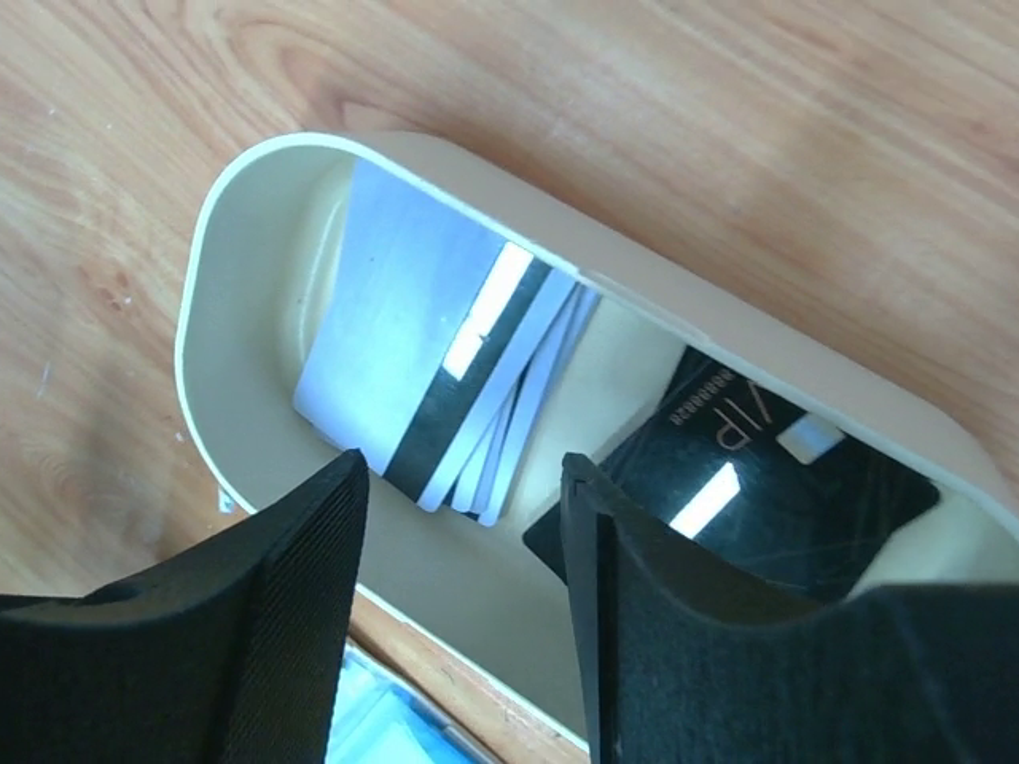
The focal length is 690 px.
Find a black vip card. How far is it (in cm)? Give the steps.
Position in the image: (768, 486)
Opposite edges: (650, 419), (879, 548)
Size in pixels = sqrt((879 - 650)^2 + (548 - 419)^2) = 263 px
True size: about 5.6 cm
Distance = focal length * true size / size in pixels = 690 * 5.6 / 263 = 14.7 cm
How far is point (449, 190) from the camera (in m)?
0.126
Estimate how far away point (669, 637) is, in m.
0.060
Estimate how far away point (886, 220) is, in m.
0.137
